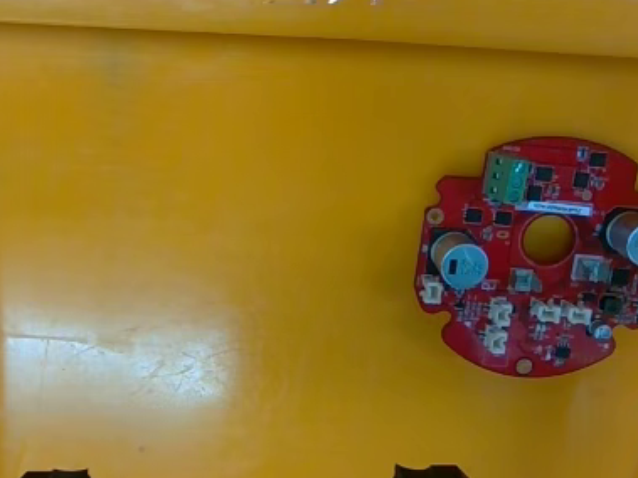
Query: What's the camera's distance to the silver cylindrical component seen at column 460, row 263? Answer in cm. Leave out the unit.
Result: 22.6
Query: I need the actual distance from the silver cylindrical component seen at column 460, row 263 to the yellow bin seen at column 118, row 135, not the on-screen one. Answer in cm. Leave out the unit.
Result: 12.8
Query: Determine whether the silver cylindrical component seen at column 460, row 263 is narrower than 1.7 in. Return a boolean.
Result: true
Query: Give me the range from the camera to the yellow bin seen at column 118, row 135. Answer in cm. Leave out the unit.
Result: 24.0
